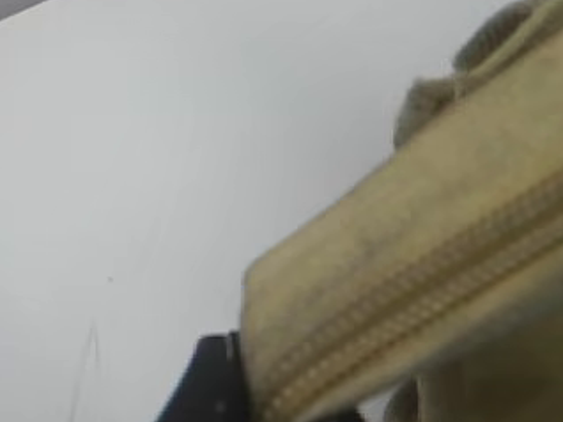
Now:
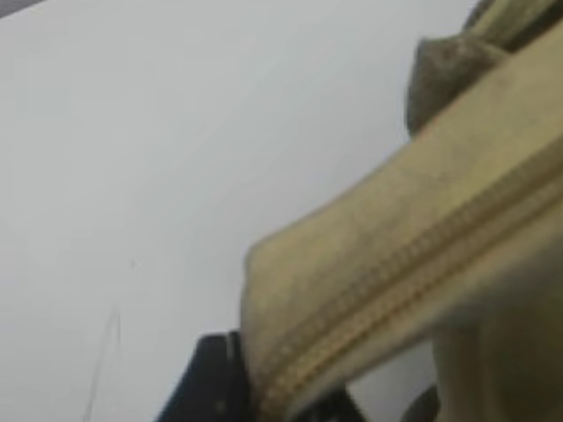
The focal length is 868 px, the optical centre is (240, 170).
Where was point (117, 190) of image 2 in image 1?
[93, 202]
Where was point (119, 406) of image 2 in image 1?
out of view
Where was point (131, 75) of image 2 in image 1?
[105, 85]
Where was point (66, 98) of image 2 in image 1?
[39, 111]
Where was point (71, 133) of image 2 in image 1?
[45, 146]
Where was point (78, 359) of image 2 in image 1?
[57, 375]
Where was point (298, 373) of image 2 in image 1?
moved
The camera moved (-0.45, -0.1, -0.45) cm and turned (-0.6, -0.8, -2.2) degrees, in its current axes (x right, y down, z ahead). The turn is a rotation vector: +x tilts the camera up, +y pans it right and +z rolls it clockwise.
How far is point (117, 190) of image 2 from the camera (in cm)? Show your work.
Match in image 1: (93, 202)
Lens distortion: small
Without the rotation = (93, 202) rotated by (0.6, 0.8, 2.2) degrees = (105, 187)
Parallax in x = 105 - 117 = -12 px
Pixels from centre = 105 - 240 = -135 px
Depth = (focal length * move right - pixels from centre * move ahead) / parallax = (868 * (-0.45) - (-135) * (-0.45)) / (-12) = (-390.6 - 60.75) / (-12) = -451.35 / (-12) = 37.6 cm
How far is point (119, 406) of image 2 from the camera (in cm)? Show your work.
Match in image 1: out of view, so can't triangulate
Estimated depth ≈ 30.5 cm
